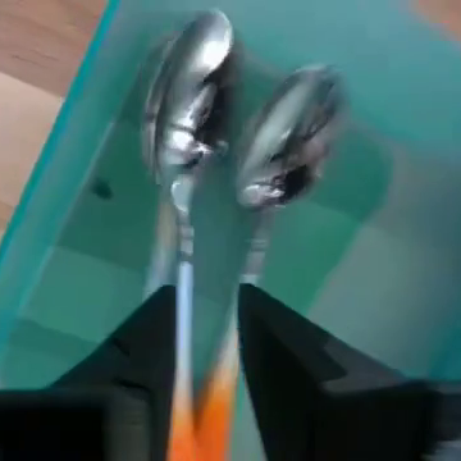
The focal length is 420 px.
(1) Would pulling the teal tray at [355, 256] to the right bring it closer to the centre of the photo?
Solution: No
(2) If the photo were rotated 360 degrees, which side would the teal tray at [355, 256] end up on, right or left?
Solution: Right
